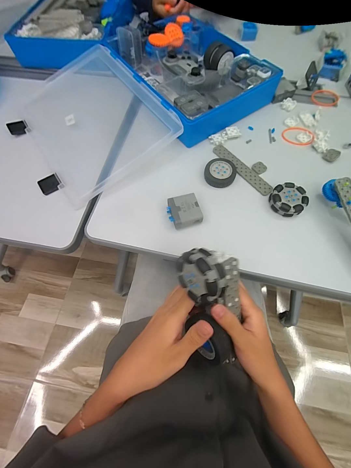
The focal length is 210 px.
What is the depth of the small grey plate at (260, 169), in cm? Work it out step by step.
Edges: (254, 163), (264, 172)
Real span ≈ 2.8 cm
Apparent span = √((264 - 254)² + (172 - 163)²) = 13 px
Depth = focal length × real span / apparent span = 210 × 2.8 / 13 = 45.2 cm
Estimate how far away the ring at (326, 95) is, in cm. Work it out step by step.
Edges: (310, 97), (339, 99)
Real span ≈ 7.0 cm
Apparent span = √((339 - 310)² + (99 - 97)²) = 29 px
Depth = focal length × real span / apparent span = 210 × 7.0 / 29 = 50.7 cm
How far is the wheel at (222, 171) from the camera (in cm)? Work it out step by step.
Edges: (203, 172), (236, 172)
Real span ≈ 6.5 cm
Apparent span = 236 - 203 = 33 px
Depth = focal length × real span / apparent span = 210 × 6.5 / 33 = 41.4 cm
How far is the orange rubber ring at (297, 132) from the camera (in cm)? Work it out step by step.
Edges: (281, 134), (314, 138)
Real span ≈ 7.5 cm
Apparent span = √((314 - 281)² + (138 - 134)²) = 33 px
Depth = focal length × real span / apparent span = 210 × 7.5 / 33 = 47.7 cm
